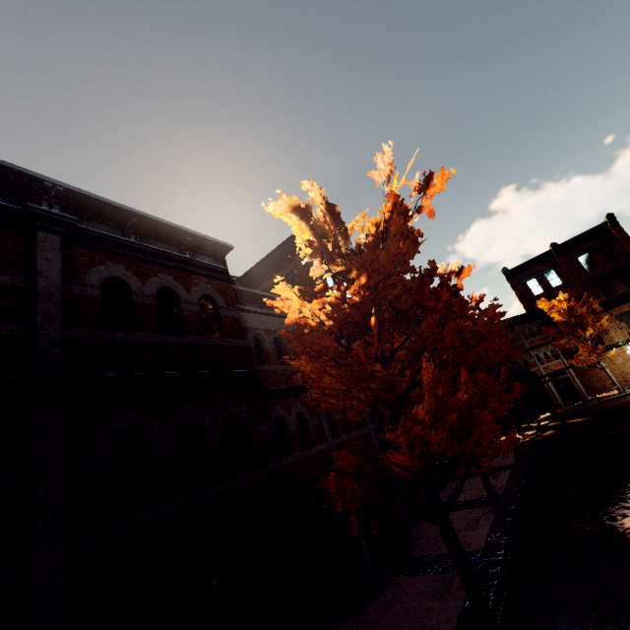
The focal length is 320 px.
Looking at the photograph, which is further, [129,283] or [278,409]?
[278,409]

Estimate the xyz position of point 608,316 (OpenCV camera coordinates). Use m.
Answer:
(28.82, 0.14, 30.89)

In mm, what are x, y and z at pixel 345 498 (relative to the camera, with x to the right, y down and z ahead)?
(612, 3743, 6422)

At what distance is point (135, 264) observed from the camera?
634cm

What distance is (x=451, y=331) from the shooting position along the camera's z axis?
6.89 m

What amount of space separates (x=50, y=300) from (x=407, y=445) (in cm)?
657

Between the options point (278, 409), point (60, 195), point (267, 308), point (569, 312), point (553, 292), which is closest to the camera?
point (60, 195)

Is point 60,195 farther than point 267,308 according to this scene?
No

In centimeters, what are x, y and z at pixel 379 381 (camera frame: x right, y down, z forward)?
(122, 126, 598)

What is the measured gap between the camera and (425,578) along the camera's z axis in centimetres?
891

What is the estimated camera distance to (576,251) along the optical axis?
32969 millimetres

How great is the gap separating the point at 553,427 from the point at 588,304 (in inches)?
508

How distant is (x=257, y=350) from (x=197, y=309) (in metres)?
3.87

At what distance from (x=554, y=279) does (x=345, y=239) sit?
3624 cm

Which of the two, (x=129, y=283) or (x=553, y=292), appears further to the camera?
(x=553, y=292)

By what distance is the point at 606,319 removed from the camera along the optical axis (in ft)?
101

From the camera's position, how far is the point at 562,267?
3350 centimetres

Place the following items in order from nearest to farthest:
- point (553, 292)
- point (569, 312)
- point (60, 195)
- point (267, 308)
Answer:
point (60, 195) < point (267, 308) < point (569, 312) < point (553, 292)

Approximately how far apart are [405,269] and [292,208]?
3.23m

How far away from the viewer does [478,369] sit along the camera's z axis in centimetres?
2088

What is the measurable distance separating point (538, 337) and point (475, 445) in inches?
1278

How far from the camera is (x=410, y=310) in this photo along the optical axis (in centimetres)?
790

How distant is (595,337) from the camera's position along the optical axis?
29828mm
